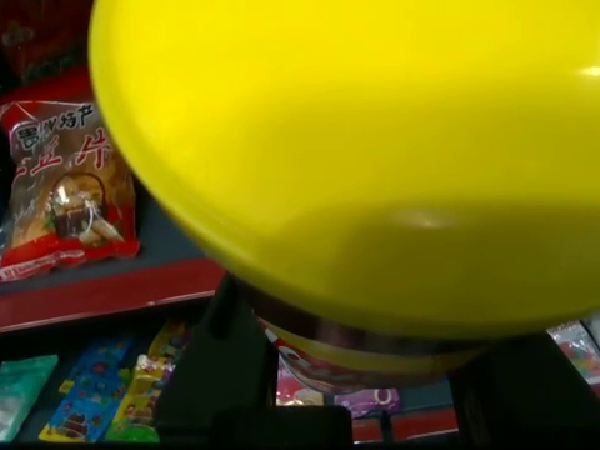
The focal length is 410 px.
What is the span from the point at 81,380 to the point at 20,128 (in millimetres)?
534

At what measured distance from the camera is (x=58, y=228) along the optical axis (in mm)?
460

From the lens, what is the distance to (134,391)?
2.565 ft

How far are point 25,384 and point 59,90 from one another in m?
0.669

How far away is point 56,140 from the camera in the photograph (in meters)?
0.495

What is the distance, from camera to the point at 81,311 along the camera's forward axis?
445 millimetres

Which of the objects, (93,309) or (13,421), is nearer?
(93,309)

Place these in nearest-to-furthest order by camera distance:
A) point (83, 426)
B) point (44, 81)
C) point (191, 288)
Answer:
point (191, 288) < point (44, 81) < point (83, 426)

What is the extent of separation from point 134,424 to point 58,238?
0.442 m

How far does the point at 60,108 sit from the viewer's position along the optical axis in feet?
1.687

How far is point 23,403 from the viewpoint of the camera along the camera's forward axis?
2.745 ft

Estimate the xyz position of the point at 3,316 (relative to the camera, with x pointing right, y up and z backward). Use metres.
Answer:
(-0.325, -0.102, -0.465)

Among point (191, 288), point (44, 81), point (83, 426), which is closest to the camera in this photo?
point (191, 288)

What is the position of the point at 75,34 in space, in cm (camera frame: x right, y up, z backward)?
(-29.8, 25.5, -56.7)

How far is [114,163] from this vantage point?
0.481 meters

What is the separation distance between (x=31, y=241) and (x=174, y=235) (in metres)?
0.164

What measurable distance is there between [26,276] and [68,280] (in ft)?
0.195

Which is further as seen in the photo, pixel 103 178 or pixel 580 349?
pixel 580 349

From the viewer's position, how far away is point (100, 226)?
0.447m

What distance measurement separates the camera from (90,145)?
0.482m

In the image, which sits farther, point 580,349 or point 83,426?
point 83,426

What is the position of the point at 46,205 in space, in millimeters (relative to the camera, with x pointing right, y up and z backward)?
(-281, 21, -471)

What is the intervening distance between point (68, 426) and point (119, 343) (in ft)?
0.553
